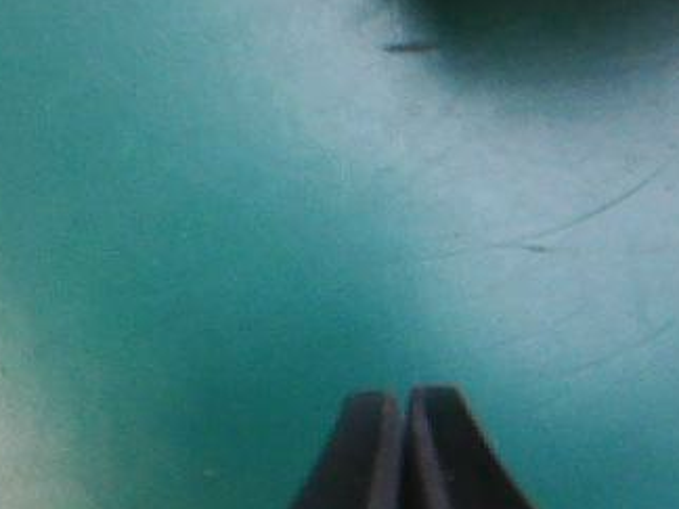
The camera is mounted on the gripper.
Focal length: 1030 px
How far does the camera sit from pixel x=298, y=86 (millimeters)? 175
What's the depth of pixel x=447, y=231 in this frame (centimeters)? 17.6
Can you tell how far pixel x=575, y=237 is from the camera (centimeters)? 17.5
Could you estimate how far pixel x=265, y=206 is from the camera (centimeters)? 17.6
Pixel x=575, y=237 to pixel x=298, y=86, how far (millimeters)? 54
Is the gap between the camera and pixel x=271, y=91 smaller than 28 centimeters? yes
